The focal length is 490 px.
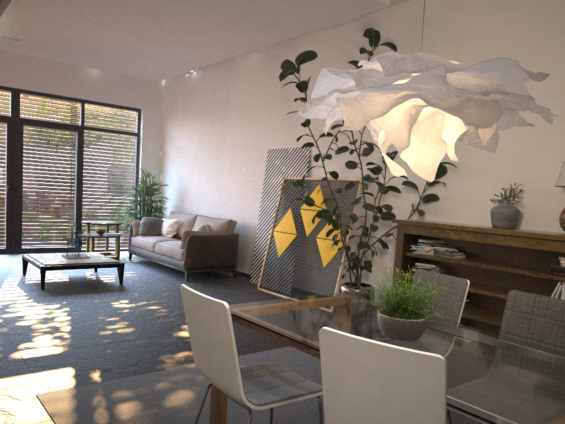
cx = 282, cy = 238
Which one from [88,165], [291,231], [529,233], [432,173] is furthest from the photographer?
[88,165]

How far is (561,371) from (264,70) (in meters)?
6.44

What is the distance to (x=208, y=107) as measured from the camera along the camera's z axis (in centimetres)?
872

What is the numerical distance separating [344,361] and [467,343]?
95 cm

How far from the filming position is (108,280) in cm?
691

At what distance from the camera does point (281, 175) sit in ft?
23.1

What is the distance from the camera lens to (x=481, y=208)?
473 cm

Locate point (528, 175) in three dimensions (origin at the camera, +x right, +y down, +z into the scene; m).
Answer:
(2.21, -0.57, 4.38)

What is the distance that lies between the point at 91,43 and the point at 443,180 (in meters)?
5.55

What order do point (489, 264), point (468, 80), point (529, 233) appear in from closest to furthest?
point (468, 80)
point (529, 233)
point (489, 264)

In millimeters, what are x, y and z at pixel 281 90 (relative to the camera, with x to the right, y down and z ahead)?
(-12, -2154, 7111)

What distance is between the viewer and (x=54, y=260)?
254 inches

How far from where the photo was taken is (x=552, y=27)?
4.21m

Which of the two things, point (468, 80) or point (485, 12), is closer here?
point (468, 80)

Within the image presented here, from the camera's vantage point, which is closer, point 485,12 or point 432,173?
point 432,173

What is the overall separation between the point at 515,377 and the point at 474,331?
66 centimetres

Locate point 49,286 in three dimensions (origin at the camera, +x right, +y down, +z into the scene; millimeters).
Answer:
(-2986, 608, 6272)

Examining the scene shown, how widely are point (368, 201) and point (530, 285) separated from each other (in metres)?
2.10

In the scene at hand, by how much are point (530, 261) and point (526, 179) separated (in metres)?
0.74

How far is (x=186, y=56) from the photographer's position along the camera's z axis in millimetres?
7671

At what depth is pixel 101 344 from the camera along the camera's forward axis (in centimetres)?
412

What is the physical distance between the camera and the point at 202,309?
206 centimetres

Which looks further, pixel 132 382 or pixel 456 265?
pixel 456 265
